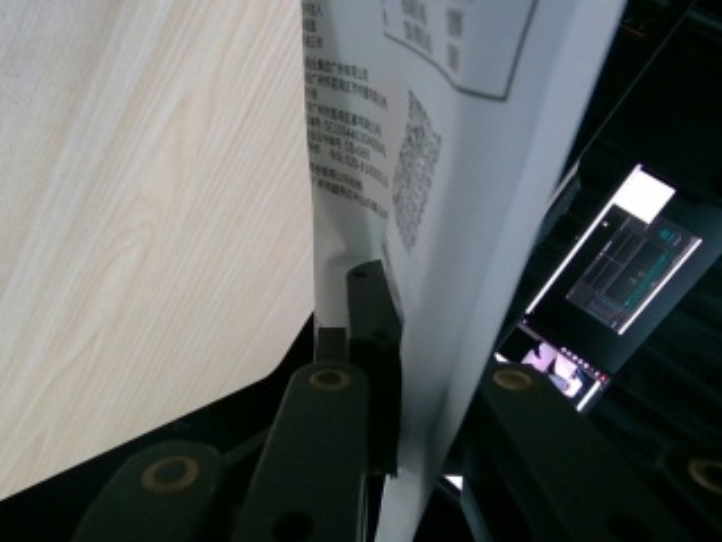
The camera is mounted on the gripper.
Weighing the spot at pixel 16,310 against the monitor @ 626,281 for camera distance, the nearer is the spot at pixel 16,310.
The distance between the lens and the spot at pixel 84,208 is 23.8 centimeters.
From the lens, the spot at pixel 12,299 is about 23.6 centimeters away.
